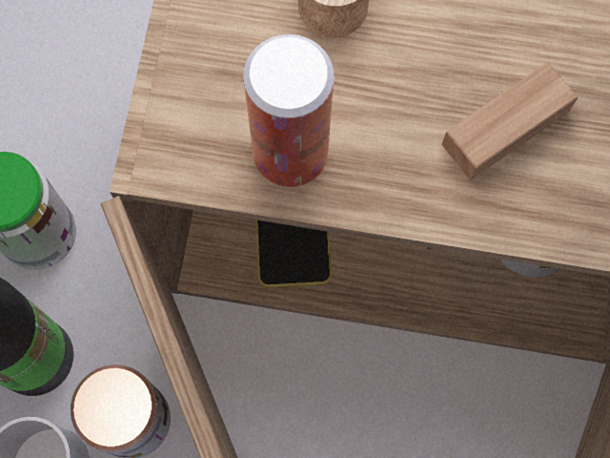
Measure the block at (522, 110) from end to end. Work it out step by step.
Actual size ≈ 9.4 cm
Edge pixels: (454, 159), (565, 81)
Apparent size = sqrt((565 - 454)^2 + (159 - 81)^2) = 136 px
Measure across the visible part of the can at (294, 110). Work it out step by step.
Actual size ≈ 5.0 cm
Edge pixels: (248, 110), (331, 110)
Apparent size = 331 - 248 = 83 px
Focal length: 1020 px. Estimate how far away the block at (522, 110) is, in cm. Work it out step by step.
Distance = focal length * actual size / apparent size = 1020 * 9.4 / 136 = 70.5 cm
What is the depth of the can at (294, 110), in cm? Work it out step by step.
Distance = focal length * actual size / apparent size = 1020 * 5.0 / 83 = 61.4 cm
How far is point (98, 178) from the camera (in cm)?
105.1
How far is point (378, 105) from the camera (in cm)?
73.6
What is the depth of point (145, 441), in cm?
89.4
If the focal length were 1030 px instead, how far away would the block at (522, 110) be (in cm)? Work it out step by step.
Distance = focal length * actual size / apparent size = 1030 * 9.4 / 136 = 71.2 cm
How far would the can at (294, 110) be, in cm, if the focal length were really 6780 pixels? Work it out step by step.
Distance = focal length * actual size / apparent size = 6780 * 5.0 / 83 = 408.4 cm
